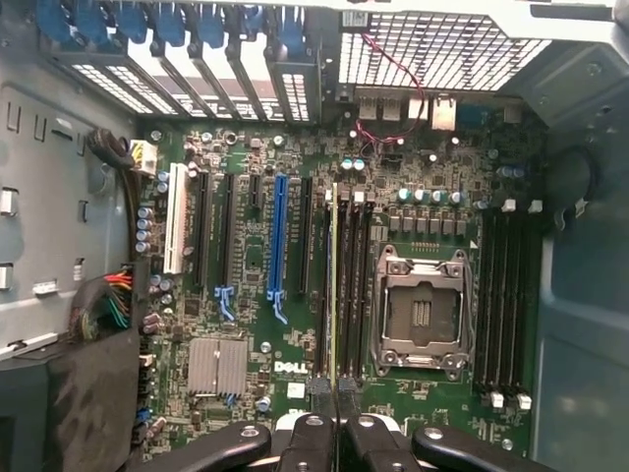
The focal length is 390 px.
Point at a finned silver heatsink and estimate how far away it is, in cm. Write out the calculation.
Location: (217, 367)
Opposite edges: (187, 364), (245, 368)
Apparent size = √((245 − 187)² + (368 − 364)²) = 58 px
Physical size ≈ 4.5 cm
Distance from the camera = focal length × physical size / apparent size = 390 × 4.5 / 58 = 30.3 cm
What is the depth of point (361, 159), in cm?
30.8
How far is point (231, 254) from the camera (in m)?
0.306
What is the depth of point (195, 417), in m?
0.310
